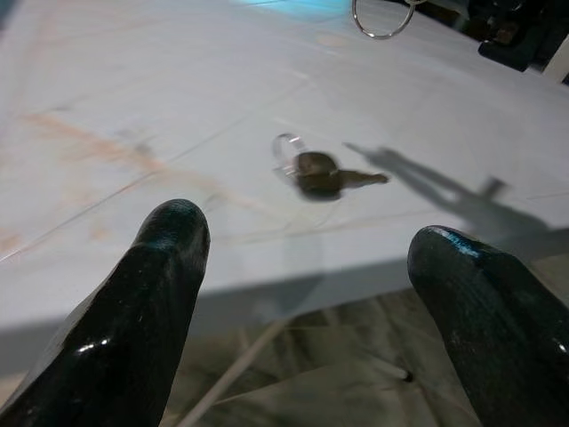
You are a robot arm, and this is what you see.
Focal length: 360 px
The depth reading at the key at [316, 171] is 23.2 centimetres.
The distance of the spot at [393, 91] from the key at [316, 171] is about 23.5 centimetres.
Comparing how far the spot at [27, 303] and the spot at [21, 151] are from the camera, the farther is the spot at [21, 151].
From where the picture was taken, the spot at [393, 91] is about 41.2 centimetres away.
